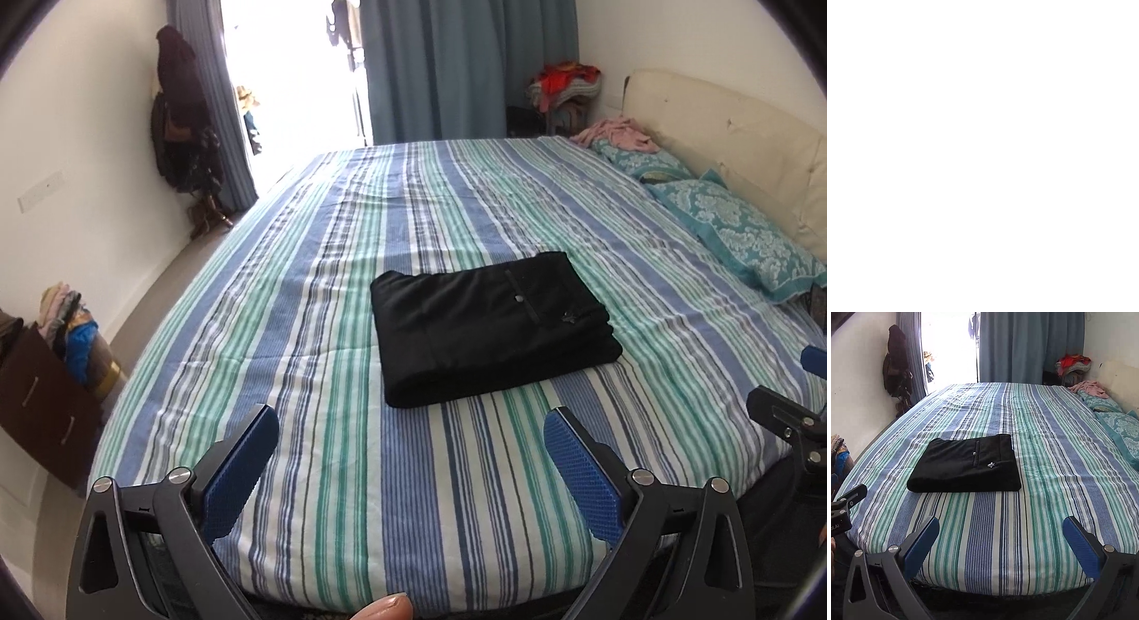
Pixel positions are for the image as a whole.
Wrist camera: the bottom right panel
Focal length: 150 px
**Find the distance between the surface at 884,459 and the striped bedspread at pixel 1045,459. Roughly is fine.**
68 cm

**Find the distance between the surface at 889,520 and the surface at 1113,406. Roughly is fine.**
151 cm

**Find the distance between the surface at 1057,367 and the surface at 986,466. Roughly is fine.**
231 cm

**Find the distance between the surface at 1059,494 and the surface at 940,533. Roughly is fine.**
32 cm

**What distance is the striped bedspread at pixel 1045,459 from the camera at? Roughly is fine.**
48 cm

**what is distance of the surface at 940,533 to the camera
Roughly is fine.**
29 cm

